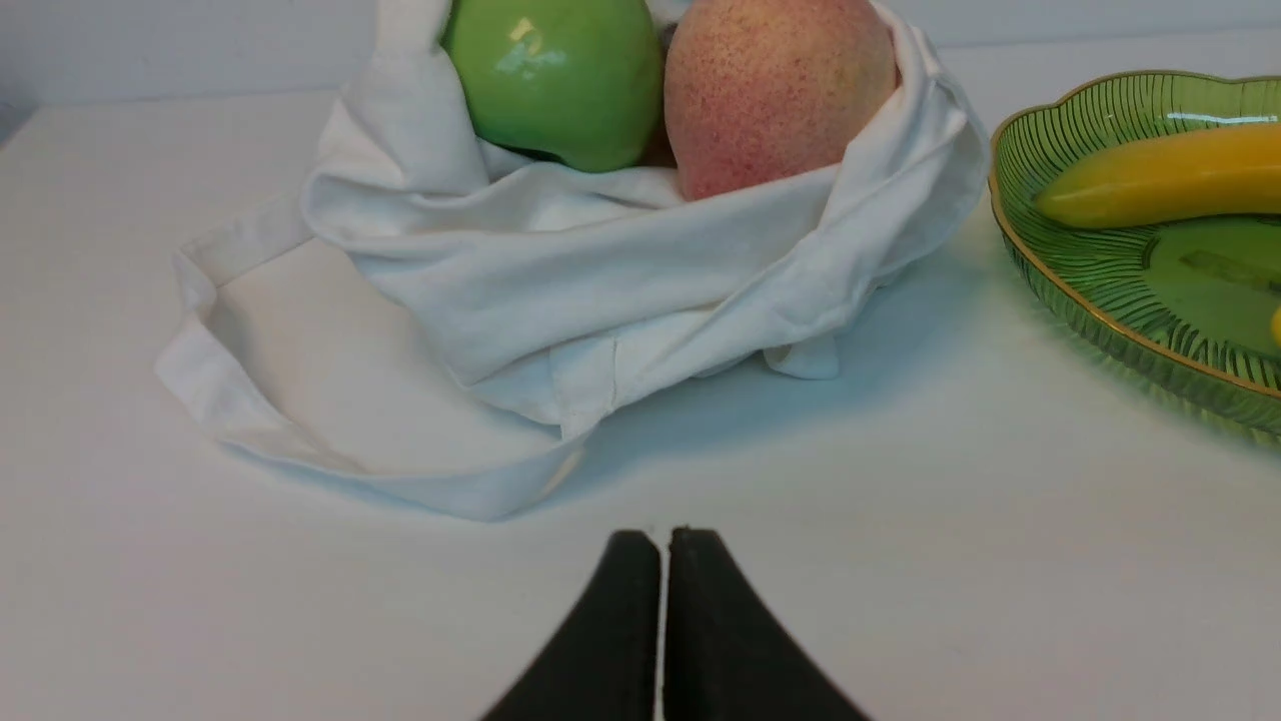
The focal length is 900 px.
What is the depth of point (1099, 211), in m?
0.397
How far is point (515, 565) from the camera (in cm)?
28.7
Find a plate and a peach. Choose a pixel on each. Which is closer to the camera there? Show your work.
Plate: pixel (1163, 291), depth ≈ 37.6 cm
Peach: pixel (781, 81), depth ≈ 26.8 cm
Compare the depths: 26.8 < 37.6
Closer to the camera: peach
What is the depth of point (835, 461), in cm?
31.5
